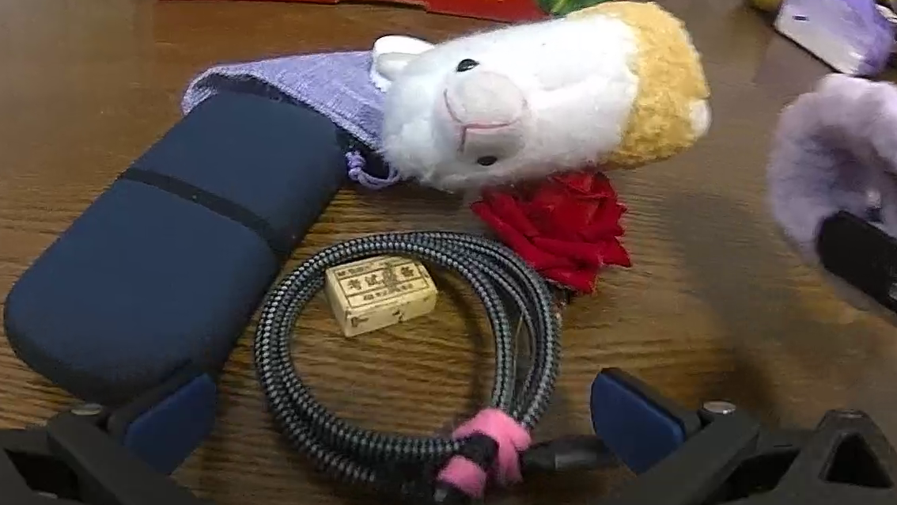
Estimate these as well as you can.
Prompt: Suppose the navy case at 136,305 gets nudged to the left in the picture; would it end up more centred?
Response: no

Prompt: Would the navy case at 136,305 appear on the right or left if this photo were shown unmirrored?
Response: left

